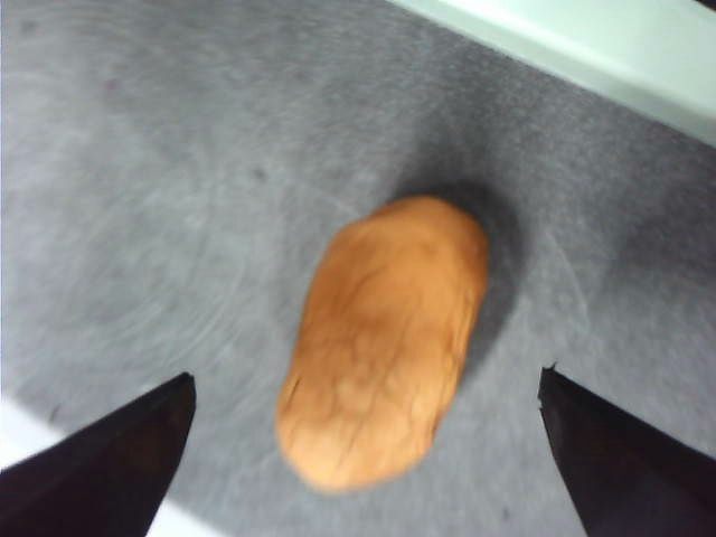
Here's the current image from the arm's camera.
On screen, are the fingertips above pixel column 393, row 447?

yes

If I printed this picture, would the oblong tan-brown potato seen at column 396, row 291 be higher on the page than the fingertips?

yes

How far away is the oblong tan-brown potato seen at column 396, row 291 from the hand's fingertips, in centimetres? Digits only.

2.5

